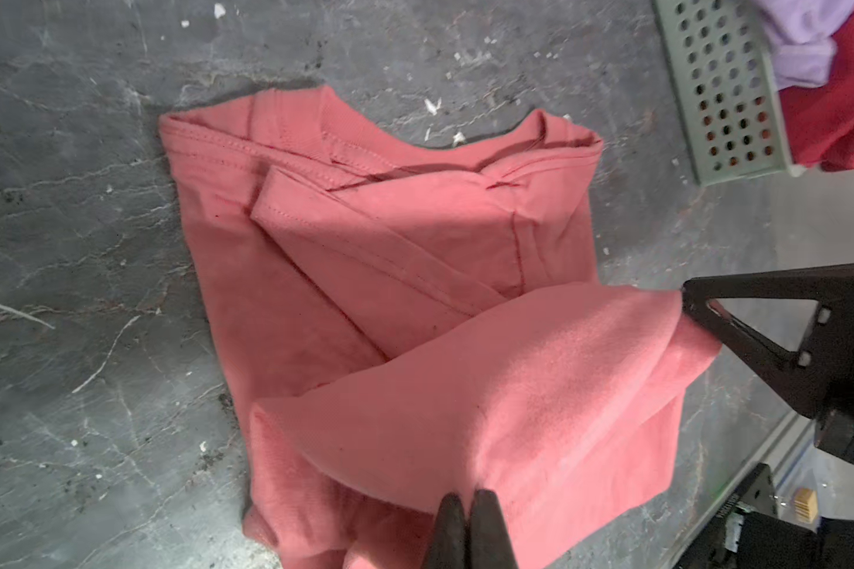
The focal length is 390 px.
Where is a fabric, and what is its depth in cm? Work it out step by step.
Position in the image: (390, 290)
Edge pixels: (231, 393), (679, 298)
Size in pixels = sqrt((679 - 231)^2 + (393 - 298)^2) = 458 px
Actual size: about 23.7 cm
Distance = focal length * actual size / size in pixels = 390 * 23.7 / 458 = 20.2 cm
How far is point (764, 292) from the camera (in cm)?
20.0
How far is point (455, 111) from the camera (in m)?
0.255
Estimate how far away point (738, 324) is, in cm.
21.3
